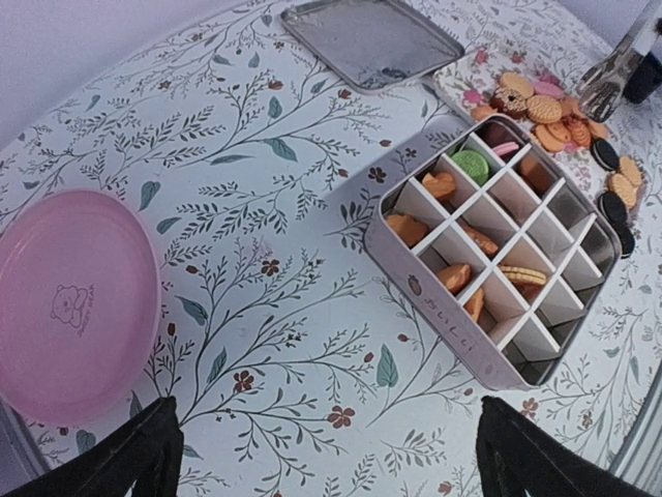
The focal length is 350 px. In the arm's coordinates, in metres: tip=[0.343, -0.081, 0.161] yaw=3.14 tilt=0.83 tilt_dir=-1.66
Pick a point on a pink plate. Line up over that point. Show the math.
Pink plate: pixel (81, 282)
Going straight down, the gripper lands at: (309, 396)
Offset right in the picture ≈ -0.197 m
Offset up in the picture ≈ 0.078 m
Picture right, in the arm's axes = (cos(yaw), sin(yaw)) = (cos(3.14), sin(3.14)) = (-1.000, 0.002)
Picture up, in the arm's axes = (-sin(yaw), cos(yaw)) = (-0.002, -1.000)
Move = offset right × picture right + offset up × picture up = -0.197 × (-1.000, 0.002) + 0.078 × (-0.002, -1.000) = (0.197, -0.078) m
Goal = tip + move = (0.343, -0.081) + (0.197, -0.078) = (0.540, -0.159) m
Distance to move = √(0.197² + (-0.078)²) = 0.212 m
Lined up before the move (within 0.02 m)? 0.212 ≥ 0.02, so no
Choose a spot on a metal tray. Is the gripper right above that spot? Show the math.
Metal tray: pixel (380, 44)
Going straight down, the gripper lands at: (309, 396)
Offset right in the picture ≈ 0.080 m
Offset up in the picture ≈ 0.389 m
Picture right, in the arm's axes = (cos(yaw), sin(yaw)) = (cos(3.14), sin(3.14)) = (-1.000, 0.002)
Picture up, in the arm's axes = (-sin(yaw), cos(yaw)) = (-0.002, -1.000)
Move = offset right × picture right + offset up × picture up = 0.080 × (-1.000, 0.002) + 0.389 × (-0.002, -1.000) = (-0.081, -0.389) m
Goal = tip + move = (0.343, -0.081) + (-0.081, -0.389) = (0.262, -0.470) m
Distance to move = √((-0.081)² + (-0.389)²) = 0.397 m
Lined up (within 0.02 m)? 0.397 ≥ 0.02, so no
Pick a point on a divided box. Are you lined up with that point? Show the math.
Divided box: pixel (548, 230)
Going straight down, the gripper lands at: (309, 396)
Offset right in the picture ≈ 0.202 m
Offset up in the picture ≈ 0.121 m
Picture right, in the arm's axes = (cos(yaw), sin(yaw)) = (cos(3.14), sin(3.14)) = (-1.000, 0.002)
Picture up, in the arm's axes = (-sin(yaw), cos(yaw)) = (-0.002, -1.000)
Move = offset right × picture right + offset up × picture up = 0.202 × (-1.000, 0.002) + 0.121 × (-0.002, -1.000) = (-0.202, -0.121) m
Goal = tip + move = (0.343, -0.081) + (-0.202, -0.121) = (0.141, -0.202) m
Distance to move = √((-0.202)² + (-0.121)²) = 0.235 m
Lined up (within 0.02 m)? 0.235 ≥ 0.02, so no
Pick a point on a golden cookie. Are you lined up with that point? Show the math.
Golden cookie: pixel (543, 109)
Going straight down, the gripper lands at: (309, 396)
Offset right in the picture ≈ 0.274 m
Offset up in the picture ≈ 0.292 m
Picture right, in the arm's axes = (cos(yaw), sin(yaw)) = (cos(3.14), sin(3.14)) = (-1.000, 0.002)
Picture up, in the arm's axes = (-sin(yaw), cos(yaw)) = (-0.002, -1.000)
Move = offset right × picture right + offset up × picture up = 0.274 × (-1.000, 0.002) + 0.292 × (-0.002, -1.000) = (-0.275, -0.291) m
Goal = tip + move = (0.343, -0.081) + (-0.275, -0.291) = (0.068, -0.372) m
Distance to move = √((-0.275)² + (-0.291)²) = 0.400 m
Lined up (within 0.02 m)? 0.400 ≥ 0.02, so no
